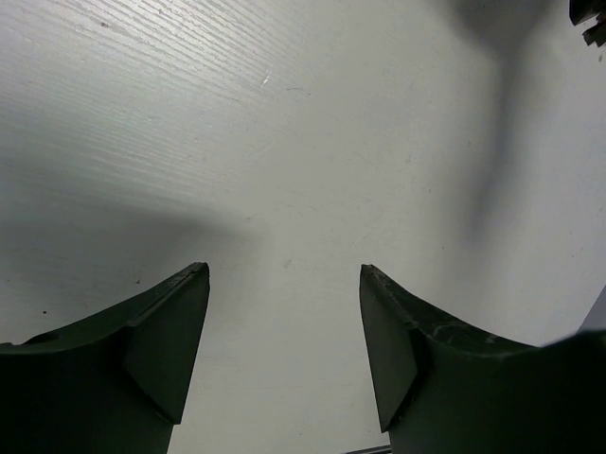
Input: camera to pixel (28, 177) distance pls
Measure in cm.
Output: approximately 16.9cm
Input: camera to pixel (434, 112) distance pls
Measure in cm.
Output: approximately 28.0cm
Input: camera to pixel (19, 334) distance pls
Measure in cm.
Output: approximately 19.2cm
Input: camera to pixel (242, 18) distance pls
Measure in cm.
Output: approximately 18.9cm
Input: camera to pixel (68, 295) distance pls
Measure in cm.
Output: approximately 19.8cm
